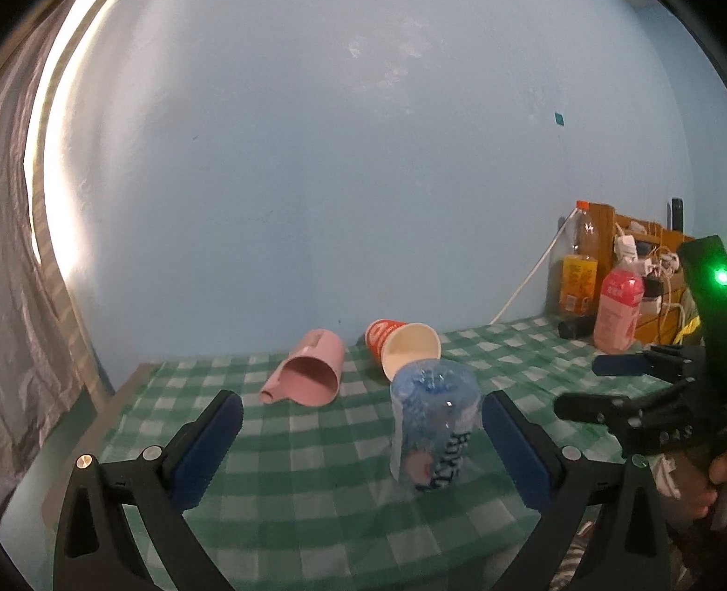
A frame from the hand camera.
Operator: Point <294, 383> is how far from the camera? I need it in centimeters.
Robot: 35.2
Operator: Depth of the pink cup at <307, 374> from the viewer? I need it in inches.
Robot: 14.8
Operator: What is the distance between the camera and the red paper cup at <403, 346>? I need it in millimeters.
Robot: 402
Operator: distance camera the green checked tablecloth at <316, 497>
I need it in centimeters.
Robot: 20.4
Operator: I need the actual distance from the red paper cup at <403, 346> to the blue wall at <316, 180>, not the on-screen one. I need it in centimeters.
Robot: 28.3
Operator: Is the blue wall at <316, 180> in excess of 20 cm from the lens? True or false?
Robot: true
